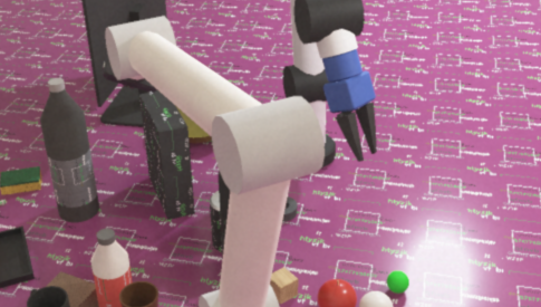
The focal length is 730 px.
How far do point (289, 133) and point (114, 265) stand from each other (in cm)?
58.3

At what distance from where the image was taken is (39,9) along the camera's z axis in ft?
8.36

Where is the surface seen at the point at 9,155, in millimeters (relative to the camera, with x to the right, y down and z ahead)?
(-635, 6, 1737)

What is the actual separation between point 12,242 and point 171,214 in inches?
12.87

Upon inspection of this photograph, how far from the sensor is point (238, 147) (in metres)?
0.72

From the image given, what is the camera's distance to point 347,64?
51.71 inches

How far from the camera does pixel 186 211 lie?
60.17 inches

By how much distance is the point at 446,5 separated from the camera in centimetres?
248.9

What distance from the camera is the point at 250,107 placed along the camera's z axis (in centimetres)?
77.1

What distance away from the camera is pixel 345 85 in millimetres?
1308

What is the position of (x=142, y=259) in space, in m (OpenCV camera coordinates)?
(-0.250, 0.207, 1.419)

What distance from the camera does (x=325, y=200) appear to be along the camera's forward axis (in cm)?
157.8

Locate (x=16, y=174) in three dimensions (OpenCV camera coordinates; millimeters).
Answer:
(-576, 49, 1619)

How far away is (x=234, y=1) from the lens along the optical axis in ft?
8.41
